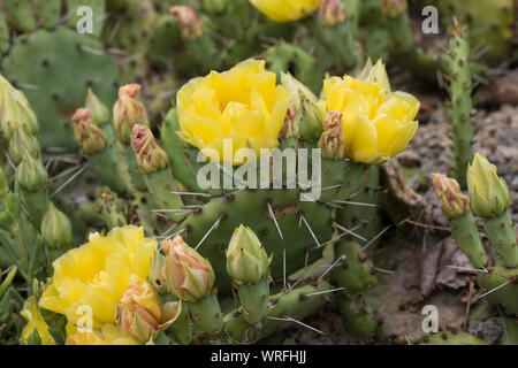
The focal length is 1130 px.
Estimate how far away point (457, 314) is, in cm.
67.0
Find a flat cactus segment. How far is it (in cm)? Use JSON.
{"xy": [261, 227], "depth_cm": 62.7}
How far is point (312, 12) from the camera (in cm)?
74.1
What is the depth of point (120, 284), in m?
0.571
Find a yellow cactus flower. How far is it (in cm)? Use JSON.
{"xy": [98, 275], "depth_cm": 59.3}
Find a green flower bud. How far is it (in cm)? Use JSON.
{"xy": [302, 110], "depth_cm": 61.5}
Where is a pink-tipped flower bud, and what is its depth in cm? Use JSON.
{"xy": [139, 311], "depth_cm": 55.2}
